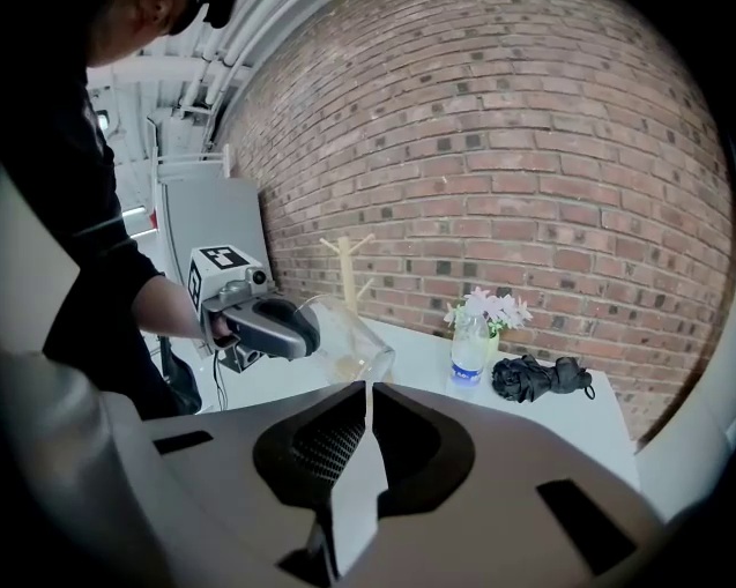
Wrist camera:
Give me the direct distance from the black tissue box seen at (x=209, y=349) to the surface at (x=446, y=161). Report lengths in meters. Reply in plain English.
No black tissue box in view, so I can't say.
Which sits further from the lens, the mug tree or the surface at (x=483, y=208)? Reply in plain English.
From the camera's viewpoint, the farther of the surface at (x=483, y=208) and the mug tree is the surface at (x=483, y=208).
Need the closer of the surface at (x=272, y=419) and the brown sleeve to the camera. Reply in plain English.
I can't tell, because I don't see any brown sleeve.
